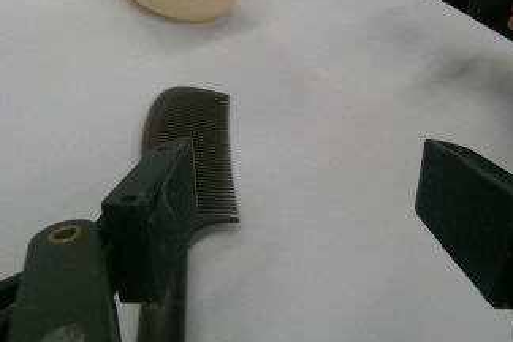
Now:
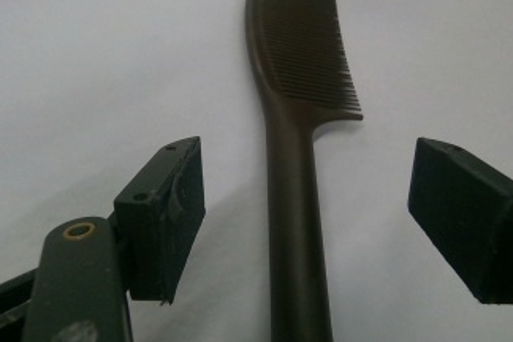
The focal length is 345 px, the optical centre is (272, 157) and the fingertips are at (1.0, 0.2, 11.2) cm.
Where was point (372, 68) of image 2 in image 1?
[255, 174]
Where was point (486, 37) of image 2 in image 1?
[361, 139]
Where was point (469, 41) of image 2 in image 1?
[345, 144]
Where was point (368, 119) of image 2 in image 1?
[246, 220]
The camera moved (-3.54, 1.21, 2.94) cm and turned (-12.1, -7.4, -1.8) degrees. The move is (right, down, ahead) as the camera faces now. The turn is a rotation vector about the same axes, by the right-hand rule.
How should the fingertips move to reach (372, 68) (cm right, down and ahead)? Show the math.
Same point in image 1: (255, 174)
Lens distortion: small
With the camera's turn undone = (255, 174) rotated by (12.1, 7.4, 1.8) degrees = (300, 101)
Parallax in x = 300 − 372 = -72 px
Pixels from centre = 300 − 272 = 28 px
Depth = (focal length × move right − pixels from centre × move ahead) ÷ parallax = (345 × (-3.54) − 28 × 2.94) ÷ (-72) = (-1221.3 − 82.32) ÷ (-72) = -1303.62 ÷ (-72) = 18.1 cm
Right of the camera = (x − centre x) × depth ÷ focal length = (372 − 272) × 18.1 ÷ 345 = 5.2 cm
Down from the camera = (y − centre y) × depth ÷ focal length = (68 − 157) × 18.1 ÷ 345 = -4.7 cm
From the fingertips = (right, down, depth) − fingertips = (5.2, -4.7, 18.1) − (1.0, 0.2, 11.2) = (4.2, -4.9, 6.9) cm
Is that point where the fingertips would close? no
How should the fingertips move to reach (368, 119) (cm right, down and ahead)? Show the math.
Same point in image 1: (246, 220)
Lens distortion: small
With the camera's turn undone = (246, 220) rotated by (12.1, 7.4, 1.8) degrees = (290, 146)
Parallax in x = 290 − 368 = -78 px
Pixels from centre = 290 − 272 = 18 px
Depth = (focal length × move right − pixels from centre × move ahead) ÷ parallax = (345 × (-3.54) − 18 × 2.94) ÷ (-78) = (-1221.3 − 52.92) ÷ (-78) = -1274.22 ÷ (-78) = 16.3 cm
Right of the camera = (x − centre x) × depth ÷ focal length = (368 − 272) × 16.3 ÷ 345 = 4.5 cm
Down from the camera = (y − centre y) × depth ÷ focal length = (119 − 157) × 16.3 ÷ 345 = -1.8 cm
From the fingertips = (right, down, depth) − fingertips = (4.5, -1.8, 16.3) − (1.0, 0.2, 11.2) = (3.5, -2.0, 5.1) cm
Is that point where the fingertips would close? no
